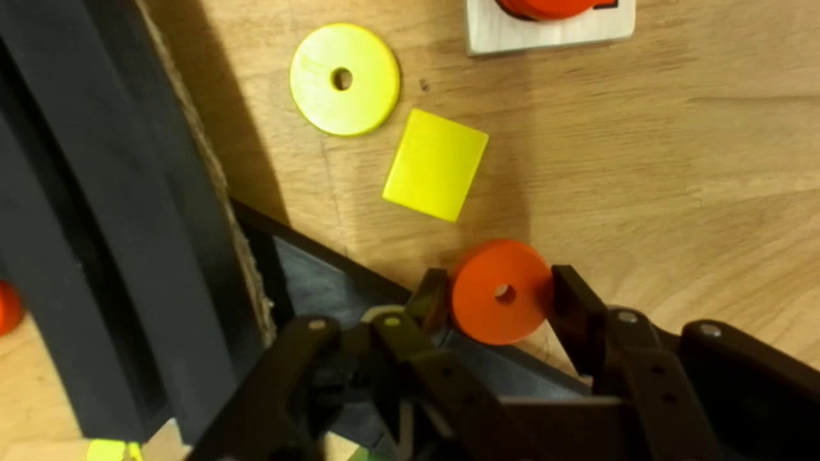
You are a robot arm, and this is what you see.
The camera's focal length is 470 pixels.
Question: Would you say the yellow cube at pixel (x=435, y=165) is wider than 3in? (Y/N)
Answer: N

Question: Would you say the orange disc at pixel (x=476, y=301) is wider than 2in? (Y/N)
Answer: N

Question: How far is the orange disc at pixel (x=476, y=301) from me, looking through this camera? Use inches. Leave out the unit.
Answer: 6.2

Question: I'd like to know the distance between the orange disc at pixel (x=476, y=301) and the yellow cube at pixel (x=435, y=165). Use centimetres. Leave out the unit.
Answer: 4.7

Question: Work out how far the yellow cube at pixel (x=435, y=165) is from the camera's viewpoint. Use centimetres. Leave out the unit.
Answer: 15.6

